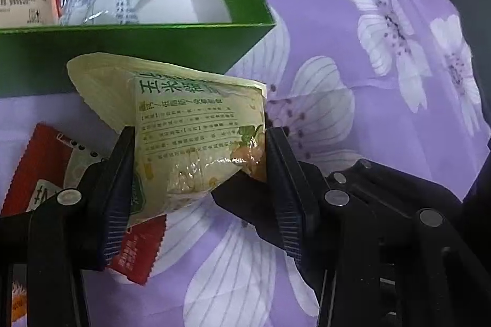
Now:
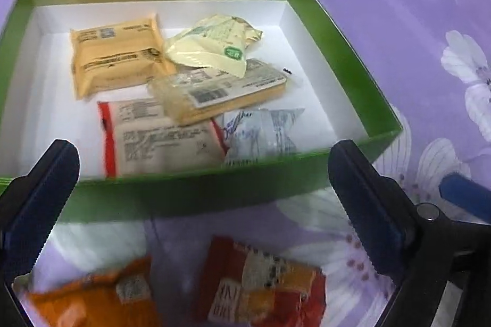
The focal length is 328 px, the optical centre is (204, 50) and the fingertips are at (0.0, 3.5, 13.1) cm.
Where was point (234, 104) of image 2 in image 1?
out of view
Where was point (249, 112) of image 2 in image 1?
out of view
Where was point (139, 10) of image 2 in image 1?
out of view
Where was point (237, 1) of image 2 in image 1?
out of view
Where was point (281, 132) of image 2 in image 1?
[124, 2]
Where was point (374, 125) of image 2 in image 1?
[242, 16]
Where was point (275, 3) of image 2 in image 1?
out of view
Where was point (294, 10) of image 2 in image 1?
out of view
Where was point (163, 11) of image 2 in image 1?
out of view
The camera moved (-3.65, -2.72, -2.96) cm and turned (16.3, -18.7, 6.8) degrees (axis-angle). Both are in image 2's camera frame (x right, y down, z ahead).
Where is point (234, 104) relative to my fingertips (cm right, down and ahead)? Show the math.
Same point in image 1: out of view, so can't triangulate
Depth by eye: about 24.1 cm
Right of the camera = (x - centre x) * depth / focal length = (234 - 204) * 24.1 / 328 = 2.2 cm
Down from the camera = (y - centre y) * depth / focal length = (104 - 50) * 24.1 / 328 = 4.0 cm
Offset = (right, down, depth) - fingertips = (2.2, 4.0, 24.1) - (0.0, 3.5, 13.1) = (2.2, 0.5, 11.0) cm
Between the fingers? no
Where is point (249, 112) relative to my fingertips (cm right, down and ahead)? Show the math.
Same point in image 1: out of view, so can't triangulate
Depth by eye: about 22.9 cm
Right of the camera = (x - centre x) * depth / focal length = (249 - 204) * 22.9 / 328 = 3.1 cm
Down from the camera = (y - centre y) * depth / focal length = (112 - 50) * 22.9 / 328 = 4.3 cm
Offset = (right, down, depth) - fingertips = (3.1, 4.3, 22.9) - (0.0, 3.5, 13.1) = (3.1, 0.8, 9.8) cm
Between the fingers? no
